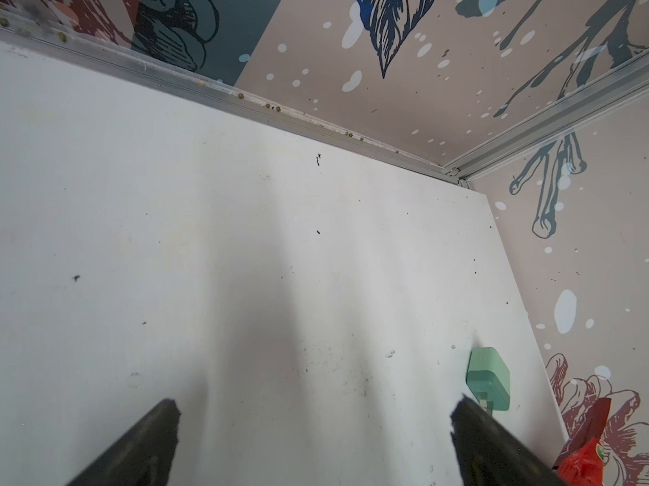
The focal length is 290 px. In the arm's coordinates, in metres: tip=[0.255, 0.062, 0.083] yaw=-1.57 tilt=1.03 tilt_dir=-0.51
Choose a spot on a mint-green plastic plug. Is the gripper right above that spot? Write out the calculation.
Mint-green plastic plug: pixel (487, 374)
Spot straight below the gripper: (216, 397)
Offset right in the picture ≈ 0.271 m
Offset up in the picture ≈ 0.008 m
Picture right, in the arm's axes = (cos(yaw), sin(yaw)) = (cos(-1.57), sin(-1.57)) = (0.001, -1.000)
Picture up, in the arm's axes = (-sin(yaw), cos(yaw)) = (1.000, 0.001)
Move = offset right × picture right + offset up × picture up = 0.271 × (0.001, -1.000) + 0.008 × (1.000, 0.001) = (0.008, -0.271) m
New position = tip + move = (0.255, 0.062) + (0.008, -0.271) = (0.263, -0.209) m
Length of the move = √(0.008² + (-0.271)²) = 0.271 m
Lined up (within 0.02 m)? 0.271 ≥ 0.02, so no
